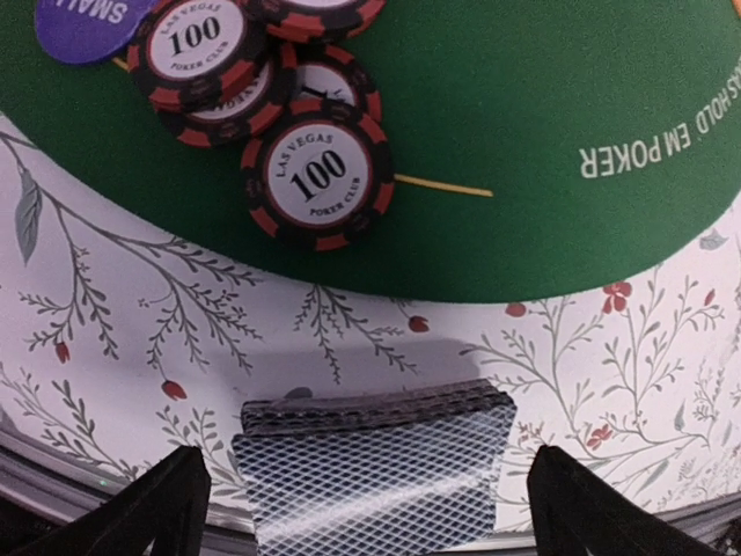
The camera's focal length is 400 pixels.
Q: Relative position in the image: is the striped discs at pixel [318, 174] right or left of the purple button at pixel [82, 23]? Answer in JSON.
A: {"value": "right"}
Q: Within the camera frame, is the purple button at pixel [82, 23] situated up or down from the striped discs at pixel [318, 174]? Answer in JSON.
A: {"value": "up"}
